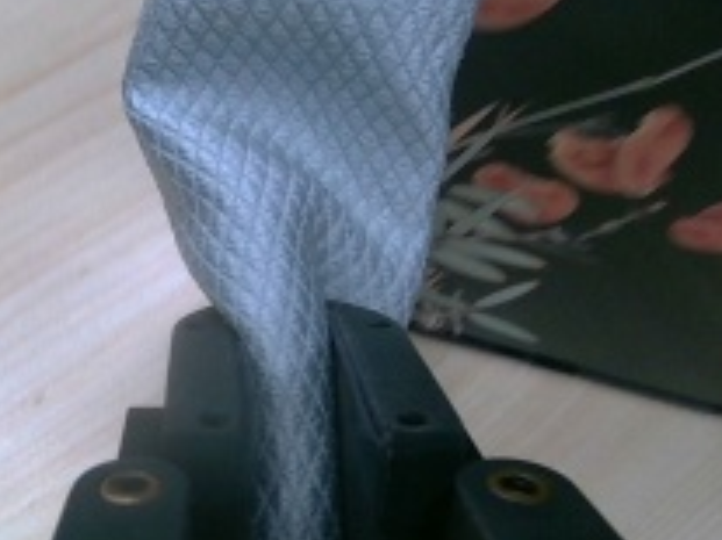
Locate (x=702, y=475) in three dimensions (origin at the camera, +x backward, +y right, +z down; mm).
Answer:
(-227, 92, 57)

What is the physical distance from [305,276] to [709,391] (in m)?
0.162

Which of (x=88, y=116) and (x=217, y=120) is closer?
(x=217, y=120)

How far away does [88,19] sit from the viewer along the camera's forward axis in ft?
0.736

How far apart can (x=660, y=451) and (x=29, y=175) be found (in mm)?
193

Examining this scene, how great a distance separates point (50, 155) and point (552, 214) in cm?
13.6

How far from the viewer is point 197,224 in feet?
0.307

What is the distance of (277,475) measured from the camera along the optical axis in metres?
0.089

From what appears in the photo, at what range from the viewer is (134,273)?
205 mm

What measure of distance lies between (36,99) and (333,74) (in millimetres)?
146

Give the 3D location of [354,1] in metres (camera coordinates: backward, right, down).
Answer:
(-0.100, -0.001, -0.034)

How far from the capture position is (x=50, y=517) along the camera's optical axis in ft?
0.595

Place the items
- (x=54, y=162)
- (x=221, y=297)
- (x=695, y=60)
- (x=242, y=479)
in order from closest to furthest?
(x=242, y=479) < (x=221, y=297) < (x=695, y=60) < (x=54, y=162)

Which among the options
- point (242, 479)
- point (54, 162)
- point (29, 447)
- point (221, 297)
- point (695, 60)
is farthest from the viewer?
point (54, 162)

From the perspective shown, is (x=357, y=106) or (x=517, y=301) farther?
(x=517, y=301)

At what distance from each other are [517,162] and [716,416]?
0.118 m

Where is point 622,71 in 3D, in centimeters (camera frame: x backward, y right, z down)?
(-13.8, 4.2, -3.3)

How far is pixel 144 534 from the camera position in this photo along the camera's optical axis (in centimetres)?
5.9

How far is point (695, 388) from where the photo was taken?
22.1 centimetres

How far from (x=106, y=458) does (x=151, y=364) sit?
0.028m

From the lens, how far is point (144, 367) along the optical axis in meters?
0.198

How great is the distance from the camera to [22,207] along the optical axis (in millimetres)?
203

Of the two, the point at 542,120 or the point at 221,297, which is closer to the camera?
the point at 221,297
